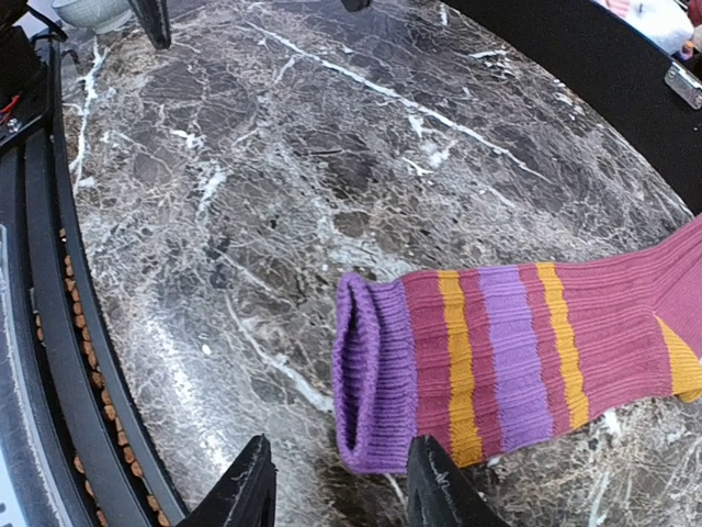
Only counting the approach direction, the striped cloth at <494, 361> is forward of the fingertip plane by 0.05m.
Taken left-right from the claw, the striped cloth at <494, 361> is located 0.06m right.
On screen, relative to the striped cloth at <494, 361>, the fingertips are lower.
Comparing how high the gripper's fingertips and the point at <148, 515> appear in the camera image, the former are higher.
